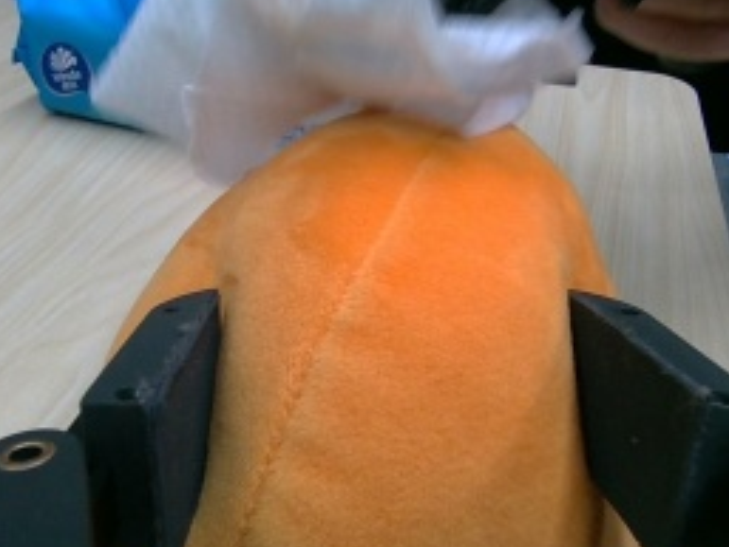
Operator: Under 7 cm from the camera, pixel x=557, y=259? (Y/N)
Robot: N.
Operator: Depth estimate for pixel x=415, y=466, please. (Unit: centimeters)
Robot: Roughly 7.4 cm.
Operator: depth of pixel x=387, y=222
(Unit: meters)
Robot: Roughly 0.088 m.
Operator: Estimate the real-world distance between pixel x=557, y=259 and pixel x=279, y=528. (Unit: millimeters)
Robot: Roughly 58 mm.
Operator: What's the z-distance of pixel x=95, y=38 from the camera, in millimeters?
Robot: Roughly 312 mm.
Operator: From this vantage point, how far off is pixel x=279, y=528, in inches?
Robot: Roughly 2.7 in.
